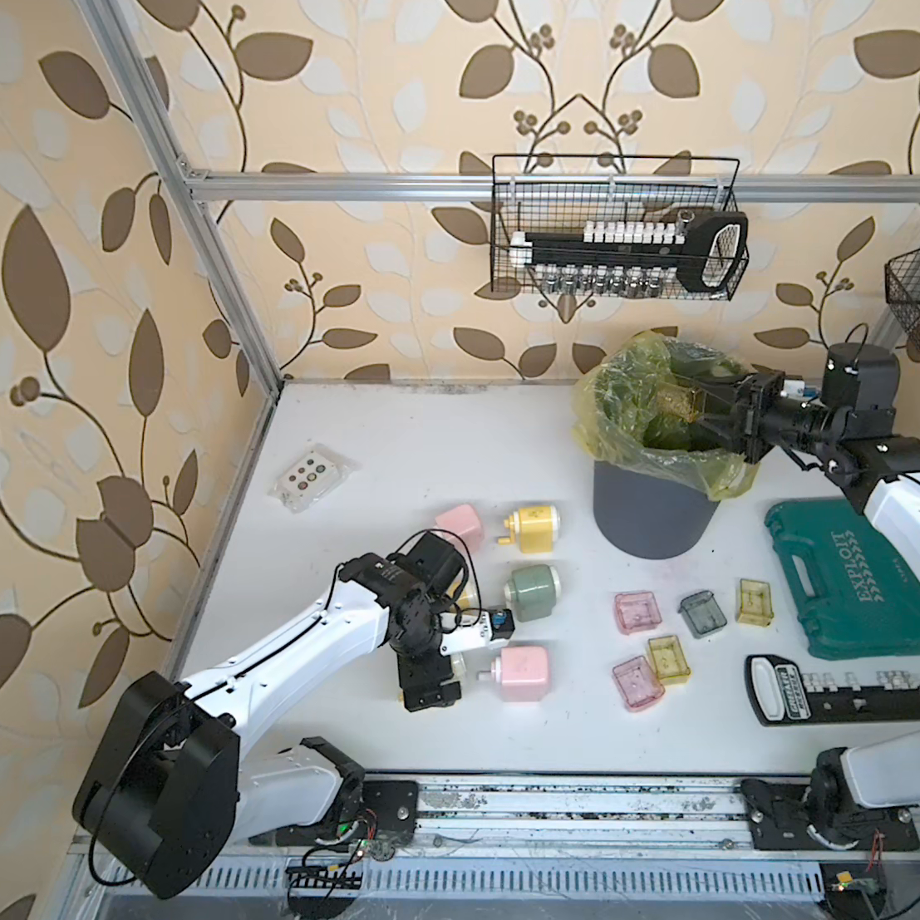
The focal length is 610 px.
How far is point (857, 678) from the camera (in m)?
0.859
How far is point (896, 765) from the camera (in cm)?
57.7
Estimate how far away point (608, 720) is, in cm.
83.7
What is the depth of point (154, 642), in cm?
90.3
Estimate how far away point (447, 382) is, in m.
1.244
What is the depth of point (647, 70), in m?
0.821
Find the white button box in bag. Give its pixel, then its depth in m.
(314, 471), 1.051 m
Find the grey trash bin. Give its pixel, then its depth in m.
(641, 517), 1.009 m
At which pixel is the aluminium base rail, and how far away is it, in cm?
(503, 816), 76.7 cm
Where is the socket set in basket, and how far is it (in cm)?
(707, 252), 85.0 cm
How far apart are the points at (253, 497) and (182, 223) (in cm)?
45.8
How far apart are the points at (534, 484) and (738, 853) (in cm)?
57.4
